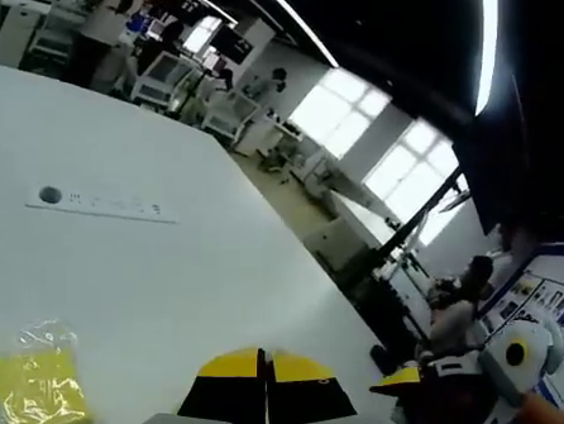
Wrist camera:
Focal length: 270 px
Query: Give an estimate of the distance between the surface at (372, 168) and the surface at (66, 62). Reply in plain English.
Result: Between the surface at (372, 168) and the surface at (66, 62), the distance is 4963 millimetres.
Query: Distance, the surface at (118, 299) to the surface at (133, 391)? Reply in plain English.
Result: Going straight from the surface at (118, 299) to the surface at (133, 391) covers 123 millimetres.
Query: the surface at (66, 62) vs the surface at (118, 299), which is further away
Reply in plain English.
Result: Of the surface at (66, 62) and the surface at (118, 299), the more distant from the viewpoint is the surface at (66, 62).
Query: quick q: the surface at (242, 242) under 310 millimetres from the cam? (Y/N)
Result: N.
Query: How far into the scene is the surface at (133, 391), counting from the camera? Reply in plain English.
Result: Seen from the camera, the surface at (133, 391) lies at a depth of 201 millimetres.
